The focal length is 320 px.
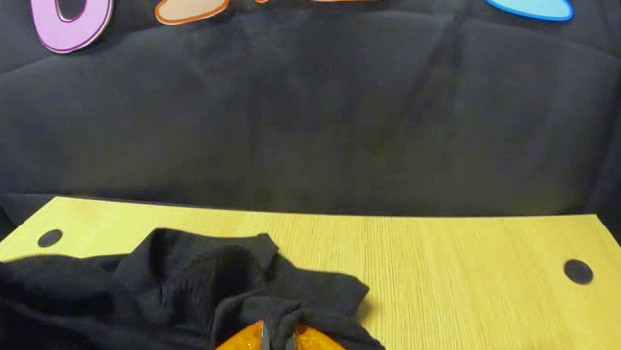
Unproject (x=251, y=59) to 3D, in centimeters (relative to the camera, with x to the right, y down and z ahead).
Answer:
(-7.7, -18.6, 42.3)

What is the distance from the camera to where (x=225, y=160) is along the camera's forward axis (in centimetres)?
49.9

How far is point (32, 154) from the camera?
1.754ft

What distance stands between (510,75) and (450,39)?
10.3 cm

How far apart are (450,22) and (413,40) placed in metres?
0.064

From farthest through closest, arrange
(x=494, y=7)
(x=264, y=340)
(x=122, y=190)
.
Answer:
(x=122, y=190) → (x=494, y=7) → (x=264, y=340)

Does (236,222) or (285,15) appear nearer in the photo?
(285,15)

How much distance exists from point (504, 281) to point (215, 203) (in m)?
0.460

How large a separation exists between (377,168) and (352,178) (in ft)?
0.140

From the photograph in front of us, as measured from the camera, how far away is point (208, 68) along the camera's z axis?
0.435 metres

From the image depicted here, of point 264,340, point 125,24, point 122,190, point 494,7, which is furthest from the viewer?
point 122,190

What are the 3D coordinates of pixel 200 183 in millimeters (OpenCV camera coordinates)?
(-185, 14, 523)

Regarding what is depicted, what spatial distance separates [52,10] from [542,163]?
89.3 cm

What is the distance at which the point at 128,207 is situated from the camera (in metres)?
0.511

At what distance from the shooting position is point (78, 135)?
504mm

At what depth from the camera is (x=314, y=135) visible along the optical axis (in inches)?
18.20

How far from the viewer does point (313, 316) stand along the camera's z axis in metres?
0.136

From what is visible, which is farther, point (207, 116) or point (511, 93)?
point (207, 116)

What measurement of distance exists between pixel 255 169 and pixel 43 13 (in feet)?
1.840

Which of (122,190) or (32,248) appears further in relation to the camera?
(122,190)

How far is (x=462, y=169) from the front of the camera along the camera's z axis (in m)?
0.444

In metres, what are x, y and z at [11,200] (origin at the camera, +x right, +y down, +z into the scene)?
(-0.833, 0.048, 0.614)

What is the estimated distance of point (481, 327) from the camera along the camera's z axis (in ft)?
0.813
